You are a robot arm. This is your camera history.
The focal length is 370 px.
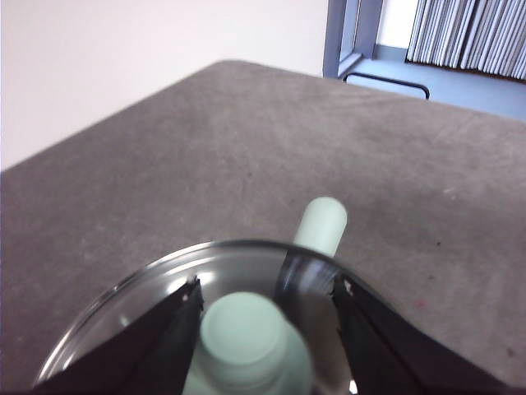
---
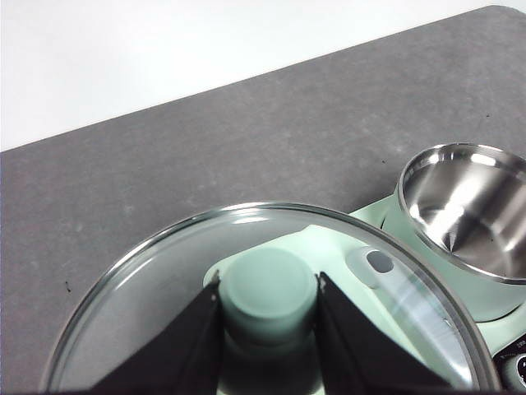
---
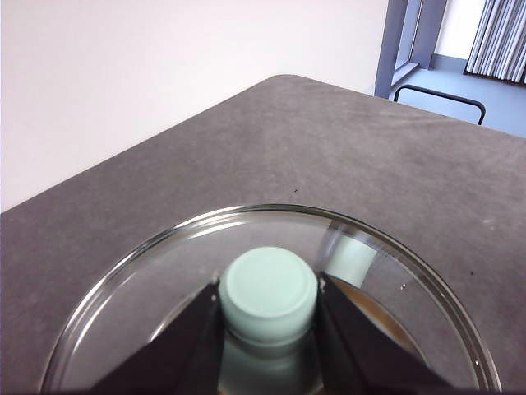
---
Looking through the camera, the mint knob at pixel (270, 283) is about 108 millimetres away.
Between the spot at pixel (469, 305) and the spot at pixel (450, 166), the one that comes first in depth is the spot at pixel (469, 305).
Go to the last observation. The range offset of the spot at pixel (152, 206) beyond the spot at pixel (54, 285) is 102 millimetres.
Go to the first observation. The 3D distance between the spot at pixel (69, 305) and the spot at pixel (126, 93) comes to 409 millimetres.
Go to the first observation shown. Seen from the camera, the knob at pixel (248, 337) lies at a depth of 116 millimetres.
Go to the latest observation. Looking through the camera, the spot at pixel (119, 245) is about 453 millimetres away.
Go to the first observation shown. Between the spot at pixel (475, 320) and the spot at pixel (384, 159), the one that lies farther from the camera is the spot at pixel (384, 159).
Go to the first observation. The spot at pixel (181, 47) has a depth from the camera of 712 millimetres.
